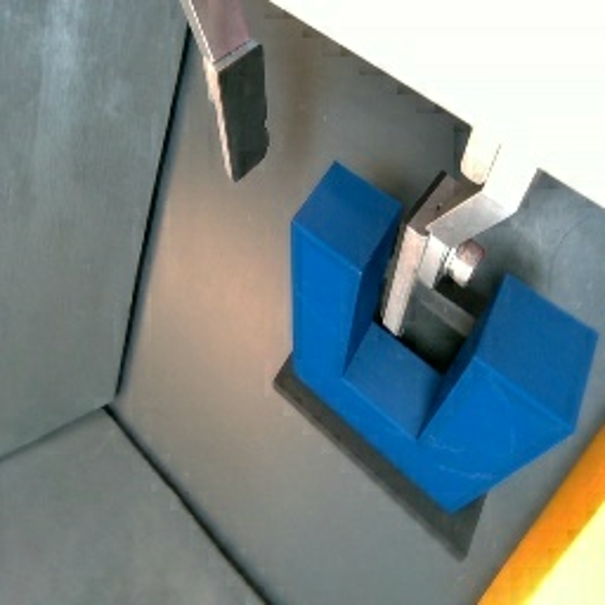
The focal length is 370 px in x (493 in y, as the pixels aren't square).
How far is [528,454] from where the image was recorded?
12.1cm

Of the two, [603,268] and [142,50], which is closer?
[603,268]

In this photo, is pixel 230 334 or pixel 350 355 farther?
pixel 230 334

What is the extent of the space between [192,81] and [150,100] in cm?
3.1

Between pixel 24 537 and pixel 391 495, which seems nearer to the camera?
pixel 391 495

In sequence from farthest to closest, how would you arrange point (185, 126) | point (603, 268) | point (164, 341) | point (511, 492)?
point (164, 341) > point (185, 126) > point (511, 492) > point (603, 268)

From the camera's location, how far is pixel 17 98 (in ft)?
0.784

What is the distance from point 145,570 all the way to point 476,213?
32.1 cm

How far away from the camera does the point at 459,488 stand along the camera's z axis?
0.539 ft

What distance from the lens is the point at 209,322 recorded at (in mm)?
283

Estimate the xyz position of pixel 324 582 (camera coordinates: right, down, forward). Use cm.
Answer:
(2.1, 15.3, 26.6)

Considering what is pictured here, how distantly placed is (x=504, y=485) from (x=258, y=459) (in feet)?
0.536

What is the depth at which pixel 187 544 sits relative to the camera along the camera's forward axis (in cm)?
30.4

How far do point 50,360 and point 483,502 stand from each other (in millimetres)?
331

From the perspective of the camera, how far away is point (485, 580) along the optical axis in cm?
21.4

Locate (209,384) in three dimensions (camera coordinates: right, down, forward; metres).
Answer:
(-0.069, 0.049, 0.292)

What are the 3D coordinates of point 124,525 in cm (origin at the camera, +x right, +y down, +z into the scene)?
(-14.6, 14.3, 31.1)

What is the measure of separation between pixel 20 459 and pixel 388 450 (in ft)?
1.111

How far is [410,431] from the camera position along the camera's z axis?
0.169 meters

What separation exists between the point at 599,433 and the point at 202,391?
0.253 metres

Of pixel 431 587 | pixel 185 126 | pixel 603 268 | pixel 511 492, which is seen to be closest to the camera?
pixel 603 268

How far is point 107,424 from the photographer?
1.132 ft

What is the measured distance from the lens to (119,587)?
0.964 ft
